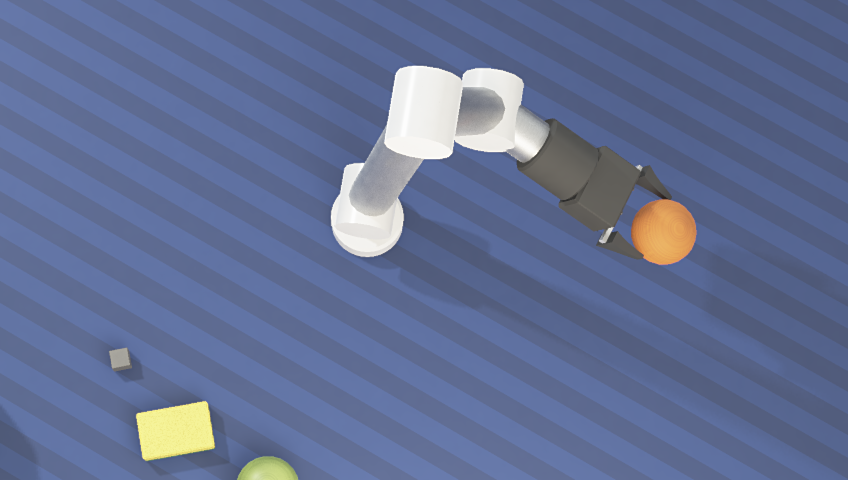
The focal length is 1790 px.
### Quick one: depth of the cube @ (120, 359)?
Around 2.28 metres.

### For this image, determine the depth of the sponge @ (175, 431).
Around 2.25 metres.

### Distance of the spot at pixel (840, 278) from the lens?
Around 2.36 metres.

